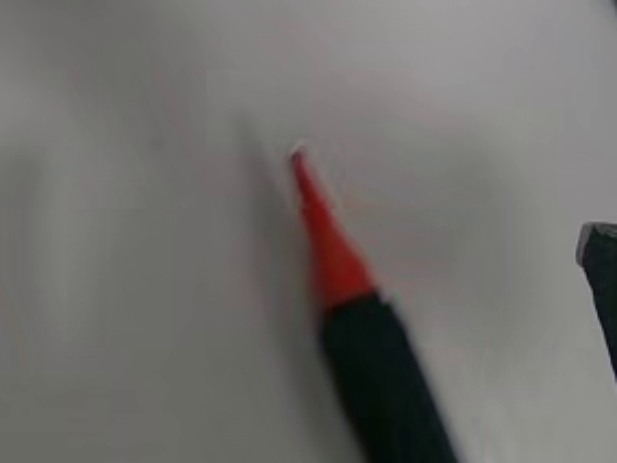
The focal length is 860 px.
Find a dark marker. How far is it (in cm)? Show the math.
Pixel: (392, 414)
Edge pixels: (358, 446), (439, 415)
Size in pixels = sqrt((439 - 358)^2 + (446 - 415)^2) = 87 px
Real size: about 1.4 cm
Distance from the camera = focal length * real size / size in pixels = 860 * 1.4 / 87 = 13.8 cm
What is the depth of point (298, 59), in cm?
16.1
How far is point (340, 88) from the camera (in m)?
0.160
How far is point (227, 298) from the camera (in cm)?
14.2
